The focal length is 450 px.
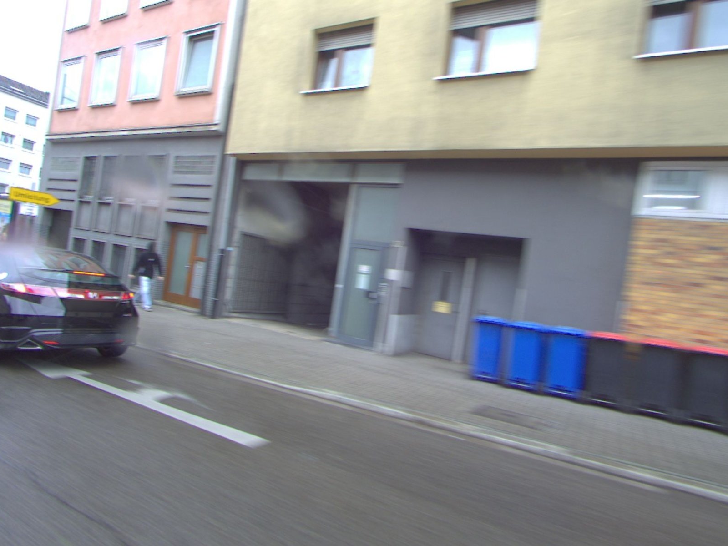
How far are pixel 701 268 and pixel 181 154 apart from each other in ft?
41.0

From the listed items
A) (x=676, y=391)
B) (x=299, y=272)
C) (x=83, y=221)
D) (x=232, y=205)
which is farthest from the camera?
(x=83, y=221)

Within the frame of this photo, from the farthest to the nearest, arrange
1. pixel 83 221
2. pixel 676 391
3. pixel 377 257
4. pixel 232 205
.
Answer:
1. pixel 83 221
2. pixel 232 205
3. pixel 377 257
4. pixel 676 391

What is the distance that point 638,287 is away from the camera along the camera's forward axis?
22.5 feet

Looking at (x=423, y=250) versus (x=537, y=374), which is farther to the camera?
(x=423, y=250)

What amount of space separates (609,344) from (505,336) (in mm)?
1521

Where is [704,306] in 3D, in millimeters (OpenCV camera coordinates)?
(4909, 473, 6392)

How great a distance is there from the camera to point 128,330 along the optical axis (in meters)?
5.86

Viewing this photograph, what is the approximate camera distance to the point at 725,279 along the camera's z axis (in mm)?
6326

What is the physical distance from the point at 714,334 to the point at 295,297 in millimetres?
10693

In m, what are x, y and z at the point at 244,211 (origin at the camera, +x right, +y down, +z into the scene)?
(-3.19, -1.58, 12.09)

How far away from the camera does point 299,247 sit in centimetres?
1410

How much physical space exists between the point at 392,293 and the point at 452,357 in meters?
1.85

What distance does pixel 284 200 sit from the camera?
13.3m

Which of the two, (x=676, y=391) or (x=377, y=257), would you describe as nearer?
(x=676, y=391)

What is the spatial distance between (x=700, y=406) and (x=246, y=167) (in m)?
10.6

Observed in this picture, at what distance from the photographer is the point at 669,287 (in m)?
6.64

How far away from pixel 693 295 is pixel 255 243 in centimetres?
992

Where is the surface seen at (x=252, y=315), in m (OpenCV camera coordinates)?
(-3.15, 1.15, 12.77)

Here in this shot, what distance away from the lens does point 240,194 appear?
39.0ft

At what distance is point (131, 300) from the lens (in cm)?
598

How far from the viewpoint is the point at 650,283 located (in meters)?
6.77

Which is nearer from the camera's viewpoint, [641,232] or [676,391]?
[676,391]
